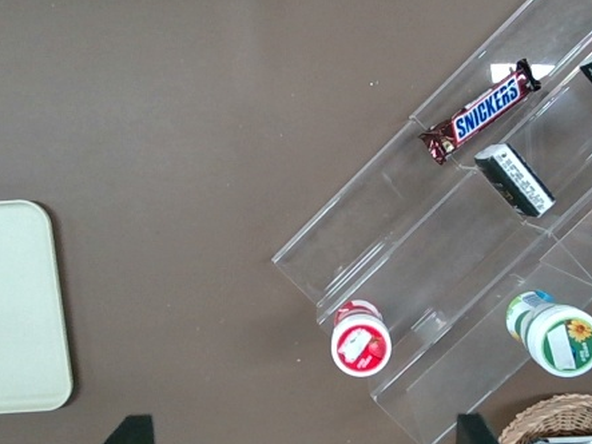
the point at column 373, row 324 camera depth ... 427mm
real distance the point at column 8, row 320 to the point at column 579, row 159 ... 695mm
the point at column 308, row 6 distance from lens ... 605mm
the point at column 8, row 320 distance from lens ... 670mm
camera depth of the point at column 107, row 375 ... 665mm
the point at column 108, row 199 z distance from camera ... 648mm
